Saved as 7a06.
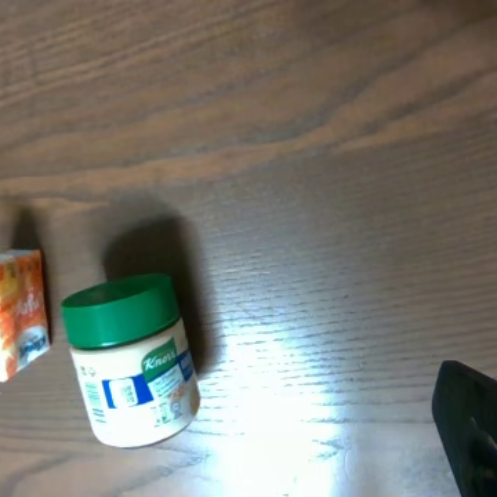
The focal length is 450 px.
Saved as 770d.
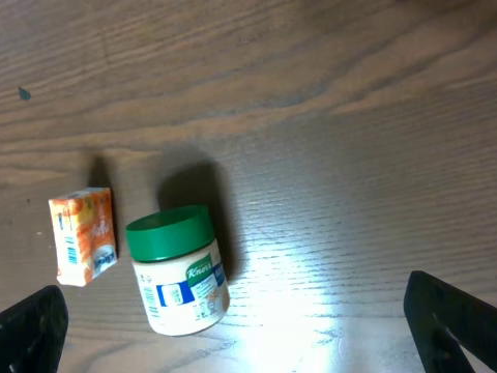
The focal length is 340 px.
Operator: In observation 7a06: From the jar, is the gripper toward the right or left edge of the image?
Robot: right
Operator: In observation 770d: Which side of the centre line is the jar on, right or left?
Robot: left
